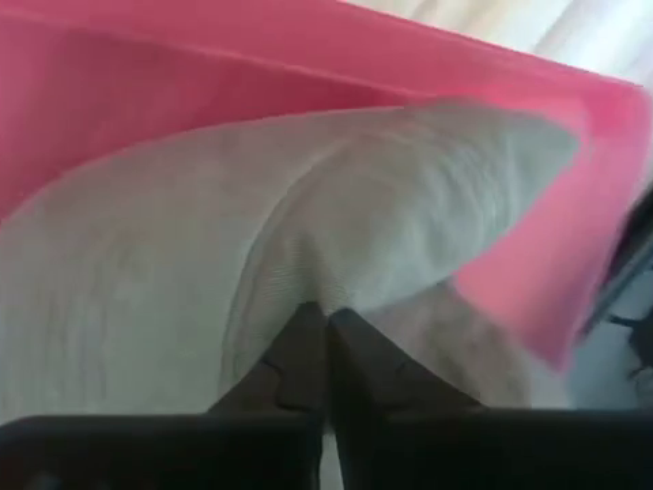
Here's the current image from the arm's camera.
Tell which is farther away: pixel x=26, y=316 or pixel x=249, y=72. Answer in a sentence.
Seen from the camera, of pixel x=26, y=316 and pixel x=249, y=72 the further one is pixel x=249, y=72.
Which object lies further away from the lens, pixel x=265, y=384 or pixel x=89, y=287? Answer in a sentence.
Between pixel x=265, y=384 and pixel x=89, y=287, the one lying at greater depth is pixel x=89, y=287.
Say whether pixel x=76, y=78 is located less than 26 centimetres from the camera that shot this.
Yes.
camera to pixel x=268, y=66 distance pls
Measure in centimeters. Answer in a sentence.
Pixel x=268, y=66 has a depth from the camera of 15.7 centimetres.
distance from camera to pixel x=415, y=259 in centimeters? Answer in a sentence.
Pixel x=415, y=259 appears at a camera distance of 12.2 centimetres.
